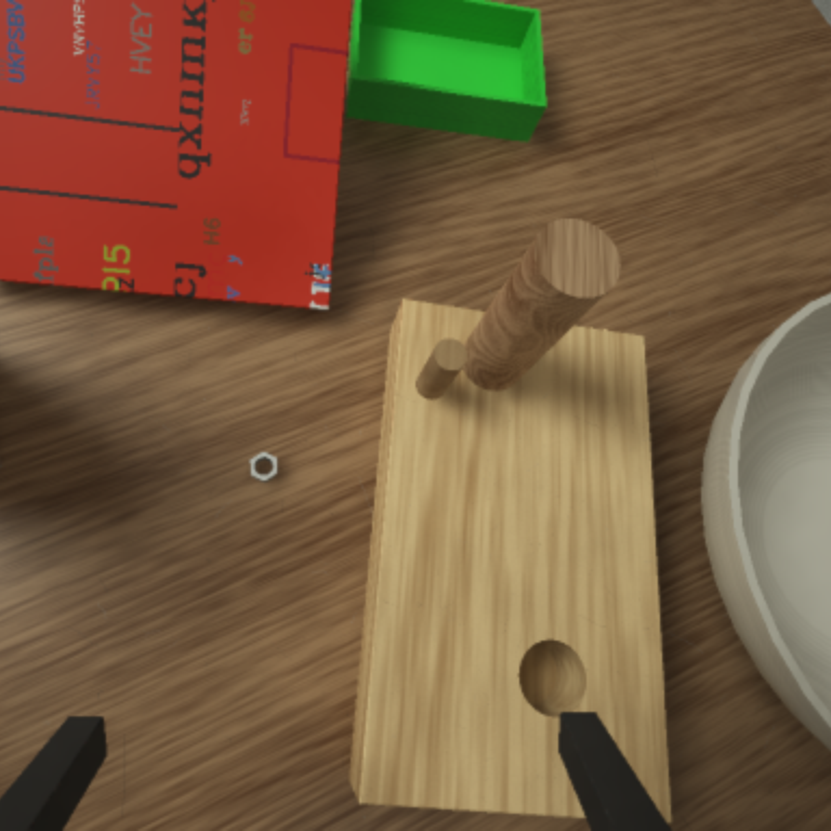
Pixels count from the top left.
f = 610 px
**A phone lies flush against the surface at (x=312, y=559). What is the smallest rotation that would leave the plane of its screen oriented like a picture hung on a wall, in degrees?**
90

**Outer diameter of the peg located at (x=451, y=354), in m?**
0.01

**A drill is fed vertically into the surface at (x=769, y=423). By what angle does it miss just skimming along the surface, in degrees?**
57

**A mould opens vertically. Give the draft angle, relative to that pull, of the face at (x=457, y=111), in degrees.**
0

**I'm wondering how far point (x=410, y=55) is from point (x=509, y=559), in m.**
0.25

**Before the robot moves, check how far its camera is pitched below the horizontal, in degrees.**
68

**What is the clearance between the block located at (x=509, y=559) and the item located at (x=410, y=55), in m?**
0.11

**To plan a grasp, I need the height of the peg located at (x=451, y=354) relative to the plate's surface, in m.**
0.03

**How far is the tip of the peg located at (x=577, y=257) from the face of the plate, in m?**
0.07

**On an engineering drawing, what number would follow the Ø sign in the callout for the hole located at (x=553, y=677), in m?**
0.02

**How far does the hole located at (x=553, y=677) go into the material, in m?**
0.02

